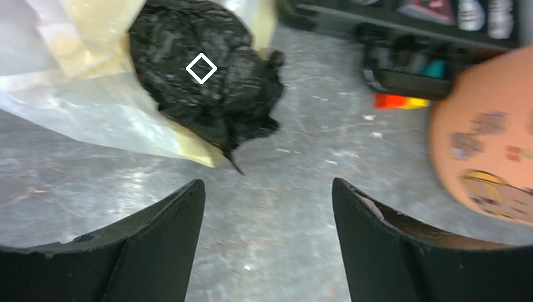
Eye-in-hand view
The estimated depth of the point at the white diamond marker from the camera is 240 millimetres.
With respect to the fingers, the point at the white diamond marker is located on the left.
